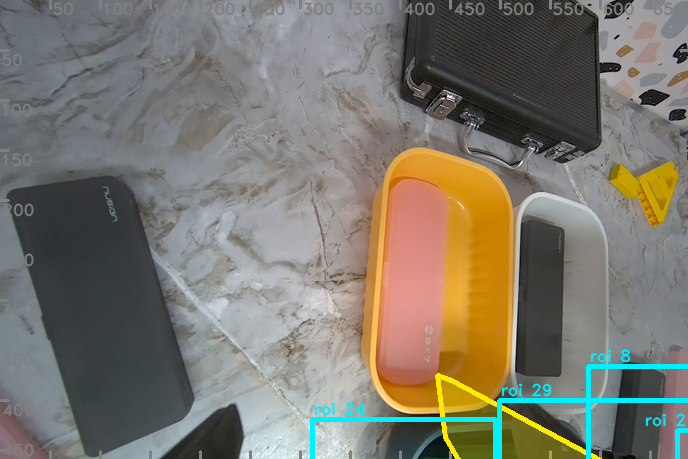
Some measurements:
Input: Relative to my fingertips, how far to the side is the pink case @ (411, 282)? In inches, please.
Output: right: 1.5 in
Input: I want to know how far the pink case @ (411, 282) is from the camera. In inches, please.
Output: about 12.5 in
